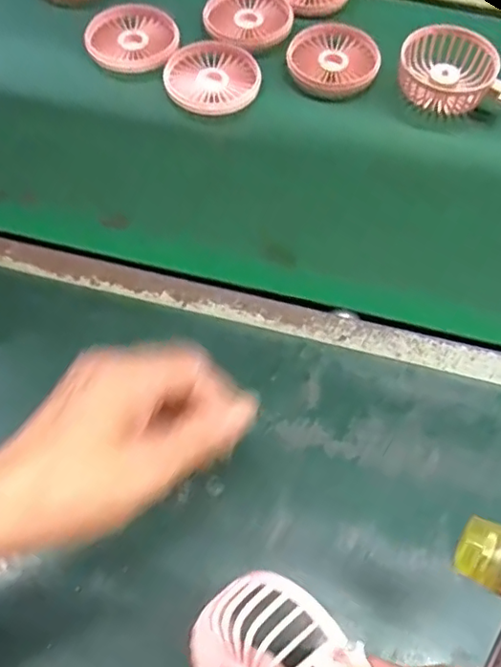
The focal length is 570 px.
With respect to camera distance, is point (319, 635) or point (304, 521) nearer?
point (319, 635)

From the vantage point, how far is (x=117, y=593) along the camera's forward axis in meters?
0.336

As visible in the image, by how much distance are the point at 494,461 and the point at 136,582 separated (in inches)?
9.63

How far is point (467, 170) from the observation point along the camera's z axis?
501 mm

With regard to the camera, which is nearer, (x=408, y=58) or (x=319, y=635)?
(x=319, y=635)

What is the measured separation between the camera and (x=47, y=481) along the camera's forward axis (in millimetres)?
231

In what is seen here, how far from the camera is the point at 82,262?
45.8cm

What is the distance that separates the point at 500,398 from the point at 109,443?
11.06 inches

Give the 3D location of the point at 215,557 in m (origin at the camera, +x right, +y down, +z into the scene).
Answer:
(-0.022, 0.140, 0.344)

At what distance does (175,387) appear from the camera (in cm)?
26.4

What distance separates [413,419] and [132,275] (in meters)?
0.238

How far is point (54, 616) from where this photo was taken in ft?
1.083

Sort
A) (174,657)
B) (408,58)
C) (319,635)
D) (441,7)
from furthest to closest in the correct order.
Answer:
1. (441,7)
2. (408,58)
3. (174,657)
4. (319,635)

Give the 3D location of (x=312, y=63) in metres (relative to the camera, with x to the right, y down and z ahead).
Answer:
(0.059, -0.254, 0.569)

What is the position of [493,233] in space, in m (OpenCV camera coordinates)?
(0.203, -0.082, 0.478)

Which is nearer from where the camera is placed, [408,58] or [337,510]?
[337,510]

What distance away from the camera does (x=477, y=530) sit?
197mm

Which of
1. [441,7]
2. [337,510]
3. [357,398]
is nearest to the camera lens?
[337,510]

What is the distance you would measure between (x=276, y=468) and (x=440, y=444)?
11.2 centimetres

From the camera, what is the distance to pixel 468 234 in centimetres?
48.1

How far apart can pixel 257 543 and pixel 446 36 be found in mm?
483

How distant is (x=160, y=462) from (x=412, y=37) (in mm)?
487

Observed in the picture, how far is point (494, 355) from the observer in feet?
1.354
